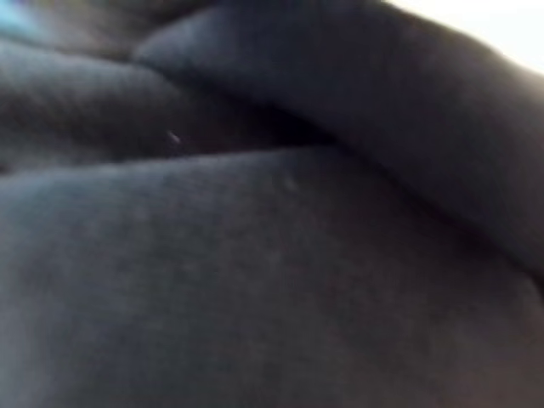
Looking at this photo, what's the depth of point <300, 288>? 5.8 centimetres
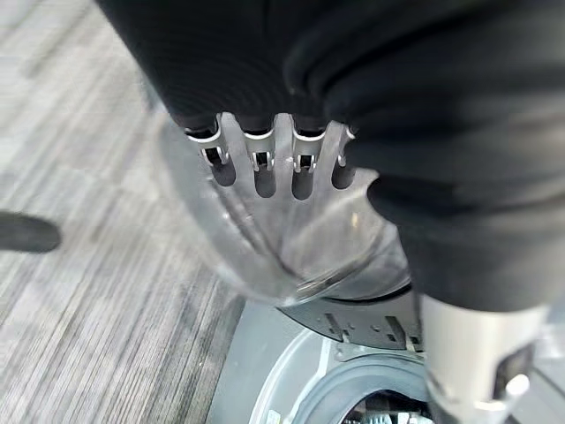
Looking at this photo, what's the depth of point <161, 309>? 55.7 centimetres
